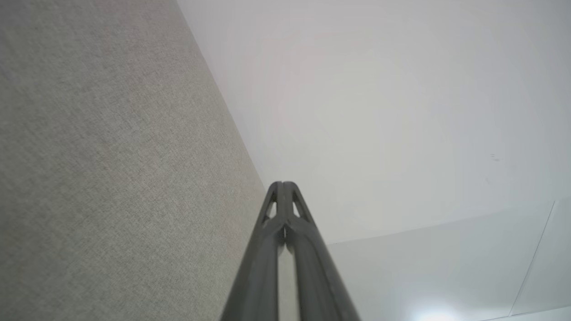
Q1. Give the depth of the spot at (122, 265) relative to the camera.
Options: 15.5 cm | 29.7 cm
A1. 15.5 cm

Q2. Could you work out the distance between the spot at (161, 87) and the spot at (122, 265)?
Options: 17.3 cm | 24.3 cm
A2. 17.3 cm

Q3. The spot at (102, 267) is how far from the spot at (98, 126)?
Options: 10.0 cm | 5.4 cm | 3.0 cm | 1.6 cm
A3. 10.0 cm

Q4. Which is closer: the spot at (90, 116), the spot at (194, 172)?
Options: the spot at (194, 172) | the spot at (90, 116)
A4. the spot at (90, 116)

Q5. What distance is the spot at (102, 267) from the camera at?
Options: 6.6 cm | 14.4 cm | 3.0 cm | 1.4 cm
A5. 14.4 cm

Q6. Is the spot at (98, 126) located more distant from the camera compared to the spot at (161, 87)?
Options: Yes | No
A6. No

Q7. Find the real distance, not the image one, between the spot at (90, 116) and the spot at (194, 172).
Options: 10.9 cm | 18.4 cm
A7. 10.9 cm

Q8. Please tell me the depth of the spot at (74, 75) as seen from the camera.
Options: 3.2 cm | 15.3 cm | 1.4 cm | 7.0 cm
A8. 15.3 cm

